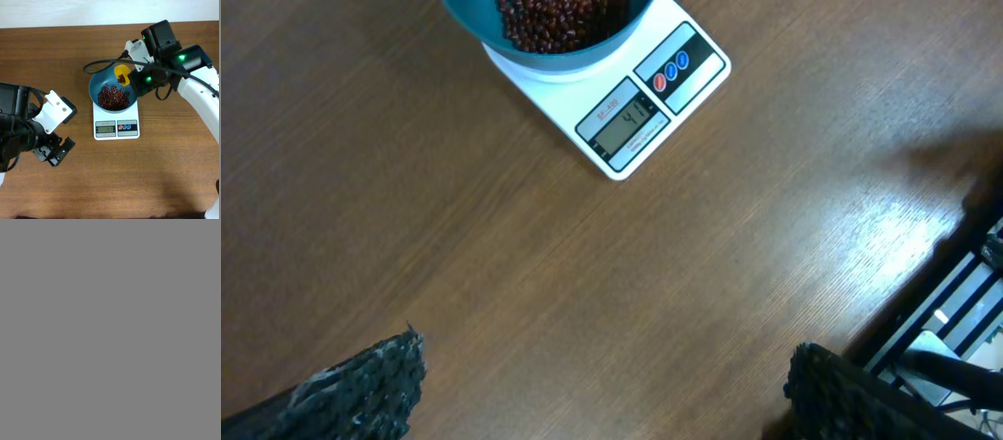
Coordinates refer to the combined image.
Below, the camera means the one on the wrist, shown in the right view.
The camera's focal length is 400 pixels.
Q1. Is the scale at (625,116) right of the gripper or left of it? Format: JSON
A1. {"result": "right"}

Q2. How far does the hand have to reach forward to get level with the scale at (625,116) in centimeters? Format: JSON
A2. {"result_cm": 28.3}

